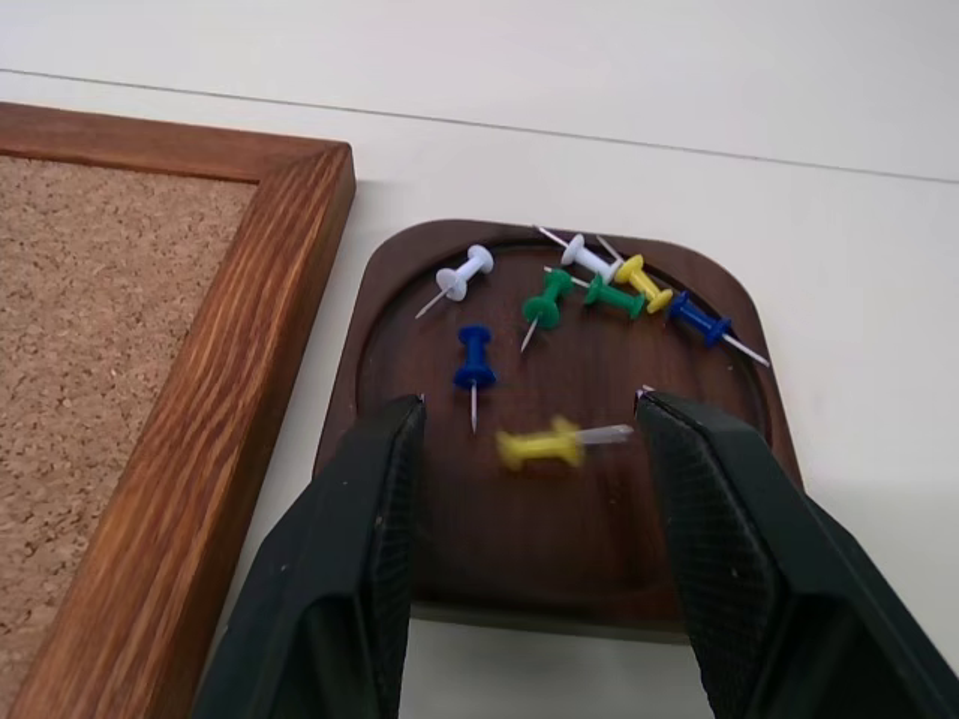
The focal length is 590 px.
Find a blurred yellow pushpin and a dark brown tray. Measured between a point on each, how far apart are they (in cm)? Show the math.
Blurred yellow pushpin: pixel (541, 445), depth ≈ 11.6 cm
Dark brown tray: pixel (558, 577), depth ≈ 10.1 cm
Difference in the image plane ≈ 2.1 cm
Depth difference = 11.6 - 10.1 = 1.5 cm
Total distance = √(difference in the image plane² + depth difference²) = √(2.1² + 1.5²) = 2.6 cm
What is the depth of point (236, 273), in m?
0.130
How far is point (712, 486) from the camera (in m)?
0.072
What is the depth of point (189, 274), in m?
0.132
